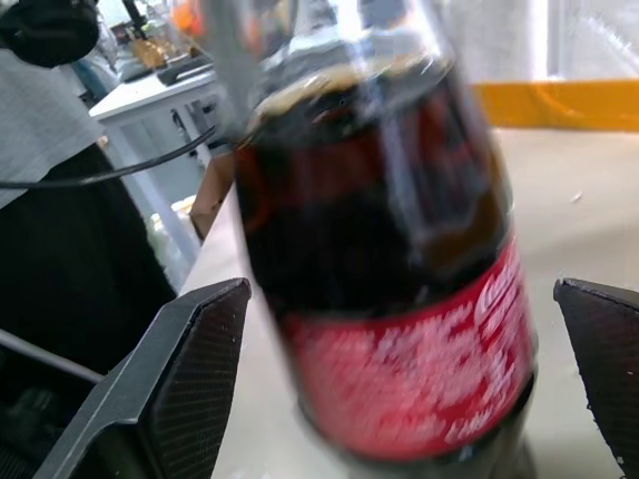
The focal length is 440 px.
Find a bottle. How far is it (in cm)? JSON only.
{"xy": [440, 384], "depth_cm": 7.8}
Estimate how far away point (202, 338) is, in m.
0.075
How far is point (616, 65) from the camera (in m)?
0.268
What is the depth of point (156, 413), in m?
0.060
